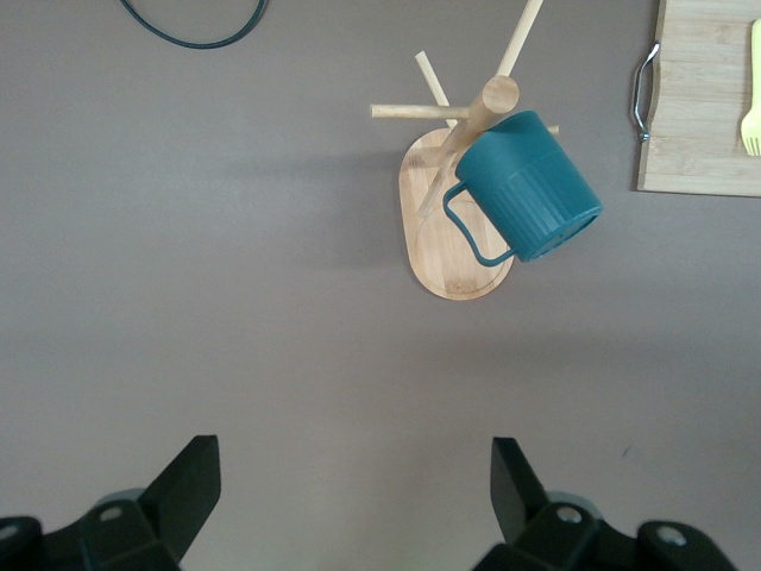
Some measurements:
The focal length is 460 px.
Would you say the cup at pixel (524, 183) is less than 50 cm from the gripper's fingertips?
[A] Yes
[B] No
[A]
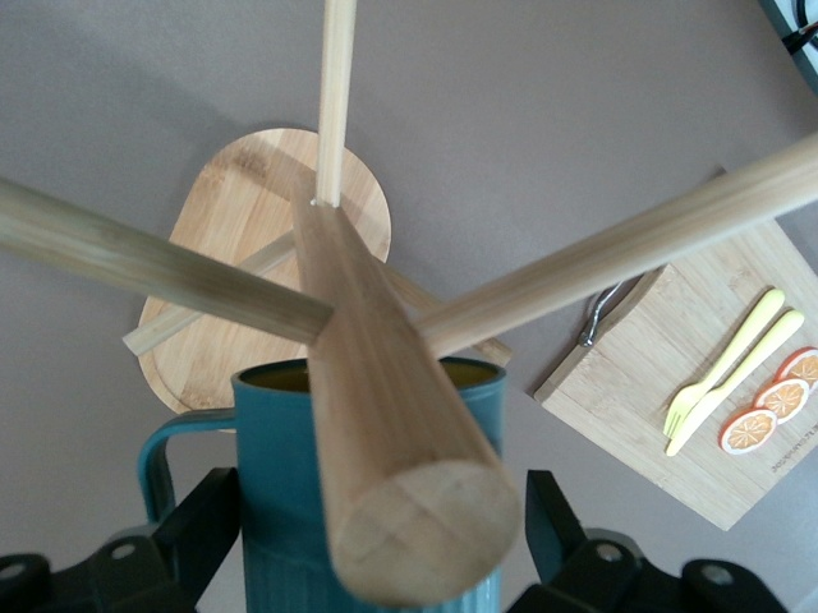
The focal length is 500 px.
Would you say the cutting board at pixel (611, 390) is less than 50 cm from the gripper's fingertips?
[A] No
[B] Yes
[B]
